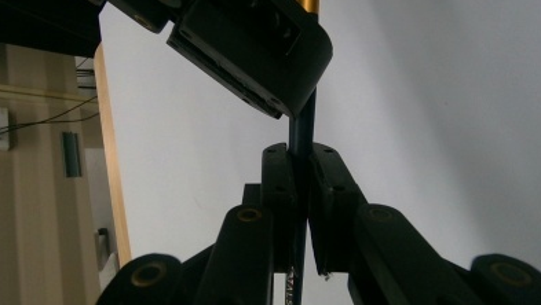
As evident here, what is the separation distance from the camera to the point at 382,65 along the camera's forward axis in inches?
6.77

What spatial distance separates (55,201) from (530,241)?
57.35 inches

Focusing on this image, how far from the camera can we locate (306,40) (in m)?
0.07

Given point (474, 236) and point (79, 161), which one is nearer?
point (474, 236)

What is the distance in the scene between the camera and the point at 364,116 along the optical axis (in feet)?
0.59

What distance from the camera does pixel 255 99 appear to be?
96mm

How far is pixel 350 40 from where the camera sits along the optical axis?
0.605 ft

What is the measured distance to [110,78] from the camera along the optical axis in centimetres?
43.0

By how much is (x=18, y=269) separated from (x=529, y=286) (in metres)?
1.39

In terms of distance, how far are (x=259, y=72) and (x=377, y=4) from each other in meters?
0.14

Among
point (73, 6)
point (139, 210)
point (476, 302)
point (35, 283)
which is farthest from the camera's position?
point (73, 6)

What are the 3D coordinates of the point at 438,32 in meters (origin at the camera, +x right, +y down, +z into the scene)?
(0.086, -0.062, 0.152)

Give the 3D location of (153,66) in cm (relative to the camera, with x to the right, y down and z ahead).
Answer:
(-13.8, -10.1, 34.8)

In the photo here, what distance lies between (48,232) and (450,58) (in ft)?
4.62

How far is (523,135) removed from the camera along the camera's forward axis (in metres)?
0.13

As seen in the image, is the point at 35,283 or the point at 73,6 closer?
the point at 35,283

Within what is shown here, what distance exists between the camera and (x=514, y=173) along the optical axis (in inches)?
5.26
